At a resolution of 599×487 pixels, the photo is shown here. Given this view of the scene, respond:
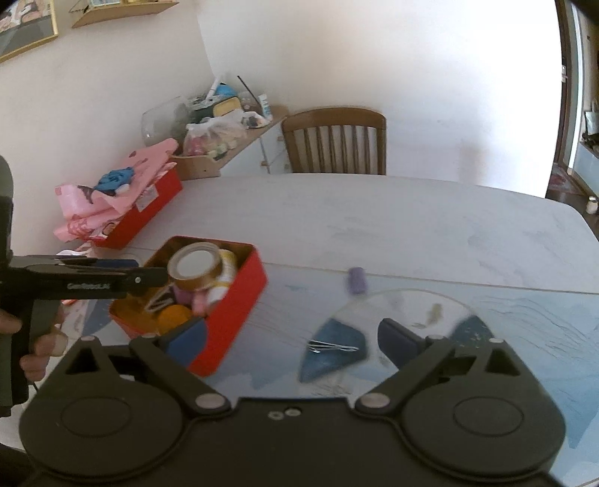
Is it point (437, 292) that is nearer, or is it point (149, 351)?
point (149, 351)

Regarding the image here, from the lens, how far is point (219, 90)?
3.410 feet

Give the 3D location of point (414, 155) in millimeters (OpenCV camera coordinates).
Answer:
(534, -449, 1100)

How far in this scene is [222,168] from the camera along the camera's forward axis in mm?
785

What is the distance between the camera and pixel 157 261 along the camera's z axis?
0.43 metres

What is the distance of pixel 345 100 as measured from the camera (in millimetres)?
1046

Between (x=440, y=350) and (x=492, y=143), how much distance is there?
4.174 feet

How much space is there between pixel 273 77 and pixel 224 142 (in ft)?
1.68

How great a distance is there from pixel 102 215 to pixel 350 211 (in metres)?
0.50

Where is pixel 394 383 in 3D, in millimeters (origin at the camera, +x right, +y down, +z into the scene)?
(25, 33, 63)

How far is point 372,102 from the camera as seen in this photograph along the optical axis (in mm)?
1011

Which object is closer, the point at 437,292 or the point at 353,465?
the point at 353,465

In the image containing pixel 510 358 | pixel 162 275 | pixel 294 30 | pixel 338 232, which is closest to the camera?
pixel 510 358

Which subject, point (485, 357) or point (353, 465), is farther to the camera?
point (485, 357)

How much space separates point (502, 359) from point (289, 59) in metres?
1.27

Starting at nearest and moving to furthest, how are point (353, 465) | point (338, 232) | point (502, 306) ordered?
point (353, 465) < point (502, 306) < point (338, 232)

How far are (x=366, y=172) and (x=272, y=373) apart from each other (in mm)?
1050

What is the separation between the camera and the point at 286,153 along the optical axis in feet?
3.89

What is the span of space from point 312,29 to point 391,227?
0.97m

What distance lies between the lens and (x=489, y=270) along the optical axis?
33.8 cm

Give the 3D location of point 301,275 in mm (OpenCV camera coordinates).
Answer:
(9, 28, 413)

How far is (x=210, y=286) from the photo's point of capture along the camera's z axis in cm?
34.9

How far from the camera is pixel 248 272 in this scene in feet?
1.19
